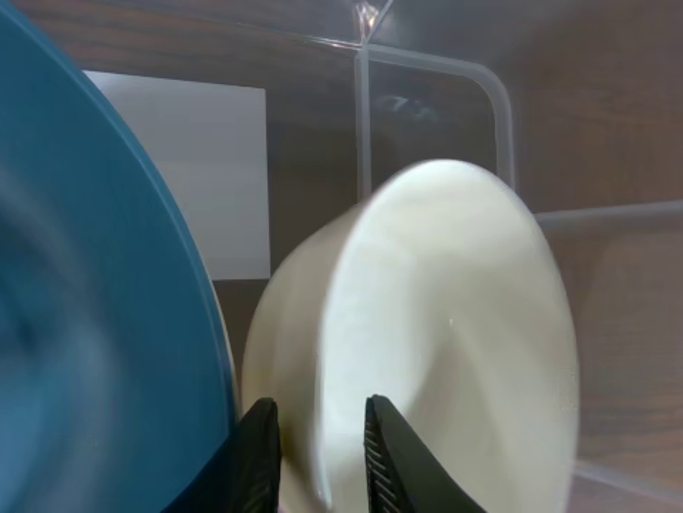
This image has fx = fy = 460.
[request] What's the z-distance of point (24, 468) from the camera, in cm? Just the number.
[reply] 11.9
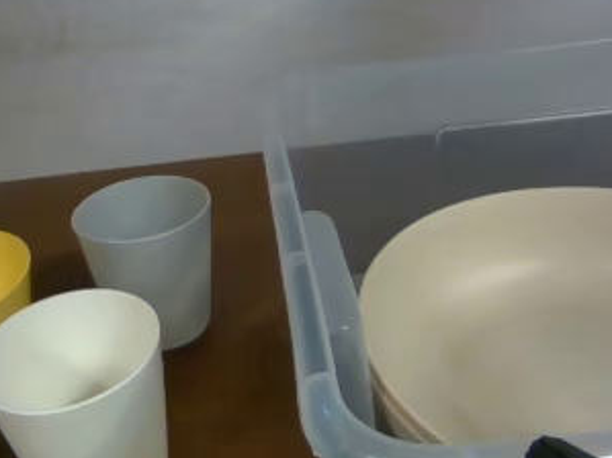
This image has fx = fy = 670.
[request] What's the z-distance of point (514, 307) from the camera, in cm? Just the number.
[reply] 35.2
